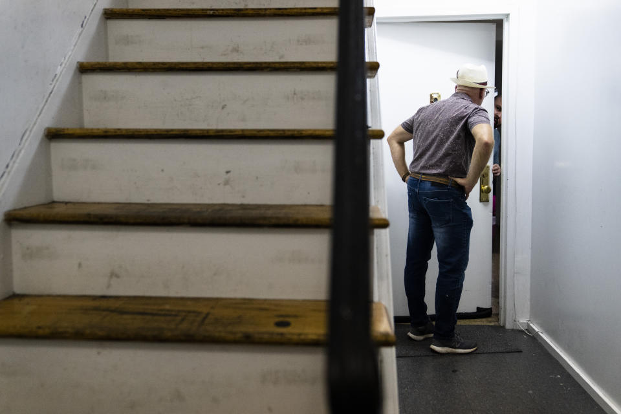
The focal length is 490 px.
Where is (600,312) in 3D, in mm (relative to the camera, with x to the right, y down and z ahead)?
(1196, 436, 2002)

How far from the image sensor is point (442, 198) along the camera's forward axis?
256cm

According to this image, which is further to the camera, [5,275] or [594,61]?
[594,61]

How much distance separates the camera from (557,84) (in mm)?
2414

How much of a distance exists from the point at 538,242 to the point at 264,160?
1994 millimetres

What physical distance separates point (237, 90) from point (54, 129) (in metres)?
0.51

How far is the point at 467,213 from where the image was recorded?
2.56 metres

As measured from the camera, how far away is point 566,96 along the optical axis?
231cm

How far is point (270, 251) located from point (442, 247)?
1.67 m

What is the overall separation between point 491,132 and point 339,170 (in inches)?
82.0

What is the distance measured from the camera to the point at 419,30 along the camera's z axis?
300cm

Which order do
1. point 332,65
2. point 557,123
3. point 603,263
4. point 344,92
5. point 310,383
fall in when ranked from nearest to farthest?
point 344,92 → point 310,383 → point 332,65 → point 603,263 → point 557,123

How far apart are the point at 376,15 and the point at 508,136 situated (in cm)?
104

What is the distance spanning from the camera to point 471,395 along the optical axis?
2115 mm

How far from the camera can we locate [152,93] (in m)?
1.46

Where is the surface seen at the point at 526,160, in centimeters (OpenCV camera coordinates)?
(124, -27, 279)

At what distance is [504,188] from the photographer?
2.87 meters

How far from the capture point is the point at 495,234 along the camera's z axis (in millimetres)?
4992

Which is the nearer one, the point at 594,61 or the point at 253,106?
the point at 253,106

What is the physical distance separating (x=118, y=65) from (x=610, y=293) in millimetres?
1975

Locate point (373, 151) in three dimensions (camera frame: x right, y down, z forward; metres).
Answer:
(0.17, -0.15, 1.29)

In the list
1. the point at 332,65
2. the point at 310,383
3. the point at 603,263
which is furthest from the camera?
the point at 603,263

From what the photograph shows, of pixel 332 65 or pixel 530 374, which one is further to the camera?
pixel 530 374
